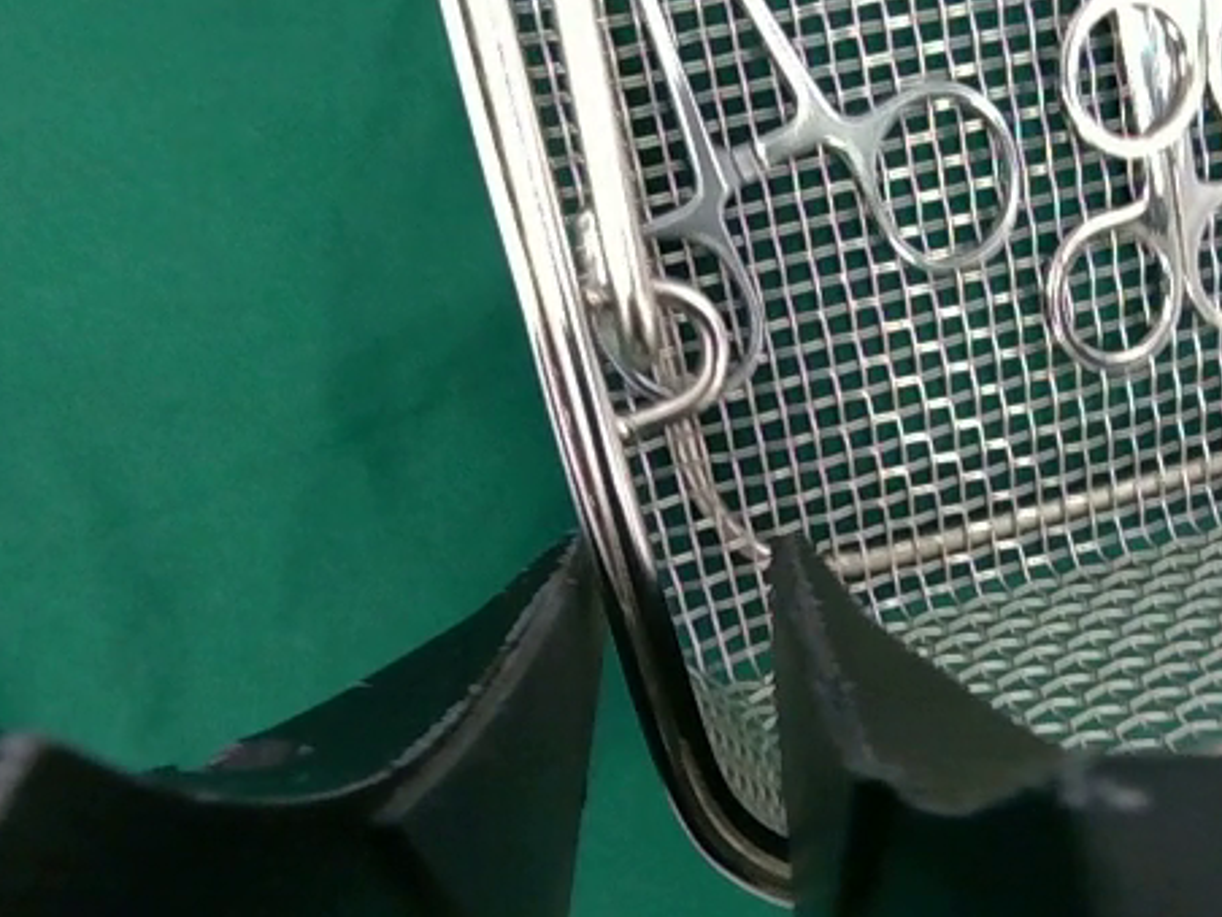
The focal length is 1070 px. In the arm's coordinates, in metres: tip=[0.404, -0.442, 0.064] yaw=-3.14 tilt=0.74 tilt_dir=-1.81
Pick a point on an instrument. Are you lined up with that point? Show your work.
Instrument: at (723, 169)
Going straight down, the gripper lands at: (656, 494)
Offset right in the image: about 0.010 m
Offset up in the image: about 0.054 m
Image right, in the arm's axes = (cos(yaw), sin(yaw)) = (cos(-3.14), sin(-3.14)) = (-1.000, -0.002)
Image up, in the arm's axes = (-sin(yaw), cos(yaw)) = (0.002, -1.000)
Move = offset right * image right + offset up * image up = 0.010 * (-1.000, -0.002) + 0.054 * (0.002, -1.000) = (-0.010, -0.054) m
New position = tip + move = (0.404, -0.442) + (-0.010, -0.054) = (0.394, -0.496) m
Distance to move = sqrt((-0.010)^2 + (-0.054)^2) = 0.055 m
Lined up (within 0.02 m)? 0.055 >= 0.02, so no
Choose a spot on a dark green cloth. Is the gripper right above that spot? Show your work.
Dark green cloth: at (206, 439)
Going straight down, the gripper lands at: (656, 494)
Offset right in the image: about -0.074 m
Offset up in the image: about 0.011 m
Image right, in the arm's axes = (cos(yaw), sin(yaw)) = (cos(-3.14), sin(-3.14)) = (-1.000, -0.002)
Image up, in the arm's axes = (-sin(yaw), cos(yaw)) = (0.002, -1.000)
Move = offset right * image right + offset up * image up = -0.074 * (-1.000, -0.002) + 0.011 * (0.002, -1.000) = (0.074, -0.011) m
New position = tip + move = (0.404, -0.442) + (0.074, -0.011) = (0.478, -0.453) m
Distance to move = sqrt(0.074^2 + (-0.011)^2) = 0.075 m
Lined up (within 0.02 m)? 0.075 >= 0.02, so no
